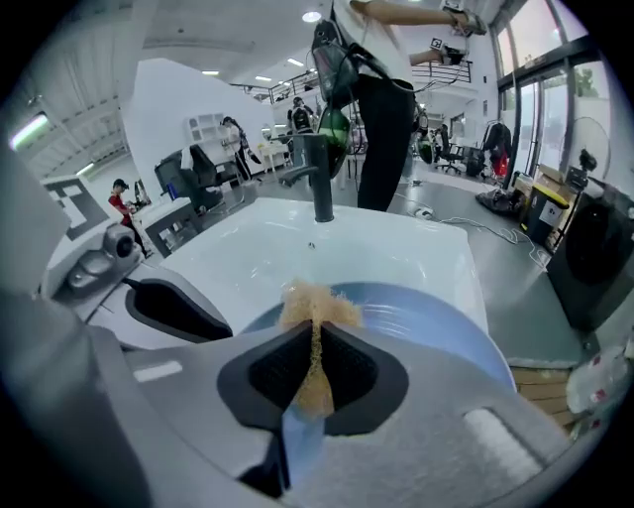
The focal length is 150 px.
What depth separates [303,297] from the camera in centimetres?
12.3

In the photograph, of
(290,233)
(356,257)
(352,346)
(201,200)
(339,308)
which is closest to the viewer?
(352,346)

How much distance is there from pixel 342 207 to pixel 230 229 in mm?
299

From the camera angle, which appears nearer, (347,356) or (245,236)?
(347,356)

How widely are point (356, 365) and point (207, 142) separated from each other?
416.1cm

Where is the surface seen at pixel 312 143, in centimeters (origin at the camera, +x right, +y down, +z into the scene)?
(-0.6, -18.7, 23.5)

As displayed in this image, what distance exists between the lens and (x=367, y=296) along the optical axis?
0.143 meters

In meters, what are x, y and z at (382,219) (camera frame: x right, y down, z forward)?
(0.138, -0.060, 0.290)

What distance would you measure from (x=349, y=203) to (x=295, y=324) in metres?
1.676

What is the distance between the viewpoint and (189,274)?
0.257 metres

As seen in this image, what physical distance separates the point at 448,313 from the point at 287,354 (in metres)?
0.138

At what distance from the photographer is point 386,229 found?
267 millimetres

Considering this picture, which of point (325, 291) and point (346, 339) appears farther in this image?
point (325, 291)

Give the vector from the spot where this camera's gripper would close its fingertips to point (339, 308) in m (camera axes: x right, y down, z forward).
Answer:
(0.026, -0.004, 0.011)

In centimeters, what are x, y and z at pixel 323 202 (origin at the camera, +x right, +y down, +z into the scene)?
(1.6, -9.6, 30.5)

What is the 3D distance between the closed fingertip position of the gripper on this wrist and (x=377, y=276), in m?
0.150

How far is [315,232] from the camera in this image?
314 millimetres

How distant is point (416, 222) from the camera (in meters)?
0.264

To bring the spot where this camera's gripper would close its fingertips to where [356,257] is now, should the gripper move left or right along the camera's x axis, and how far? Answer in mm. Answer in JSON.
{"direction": "right", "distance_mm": 76}

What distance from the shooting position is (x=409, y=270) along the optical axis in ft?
0.652

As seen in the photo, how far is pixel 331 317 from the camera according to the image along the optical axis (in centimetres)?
11.3

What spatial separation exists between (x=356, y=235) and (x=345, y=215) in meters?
0.071

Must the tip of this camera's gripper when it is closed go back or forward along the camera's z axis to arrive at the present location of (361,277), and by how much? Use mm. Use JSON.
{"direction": "forward", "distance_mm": 123}

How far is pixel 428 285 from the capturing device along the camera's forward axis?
0.173 metres

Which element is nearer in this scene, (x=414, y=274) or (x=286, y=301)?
(x=286, y=301)

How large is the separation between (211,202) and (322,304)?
2.820 m

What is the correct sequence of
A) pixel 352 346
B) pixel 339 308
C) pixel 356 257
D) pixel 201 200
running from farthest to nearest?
pixel 201 200, pixel 356 257, pixel 339 308, pixel 352 346
